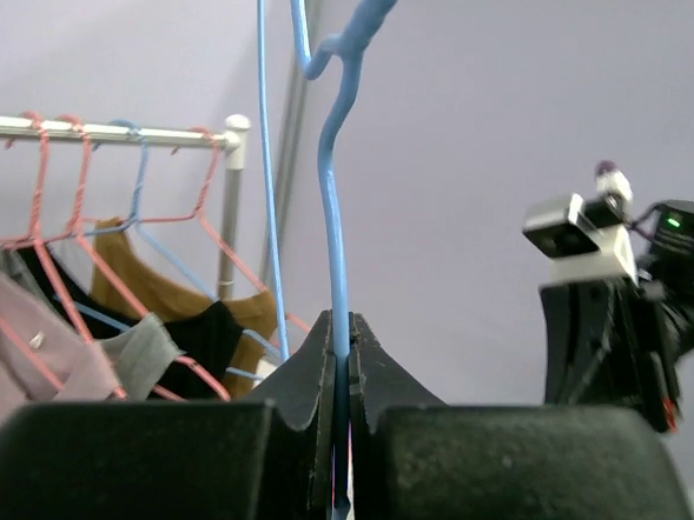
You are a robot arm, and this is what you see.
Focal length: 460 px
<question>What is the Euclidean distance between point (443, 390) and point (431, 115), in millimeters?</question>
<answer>Just about 530 mm.</answer>
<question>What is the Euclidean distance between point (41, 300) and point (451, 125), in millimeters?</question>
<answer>Just about 658 mm.</answer>
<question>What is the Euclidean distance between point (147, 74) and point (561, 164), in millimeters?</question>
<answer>Just about 644 mm.</answer>
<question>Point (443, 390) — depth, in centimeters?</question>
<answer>It's roughly 91.7 cm from the lens.</answer>
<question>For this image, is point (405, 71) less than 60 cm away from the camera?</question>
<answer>no</answer>
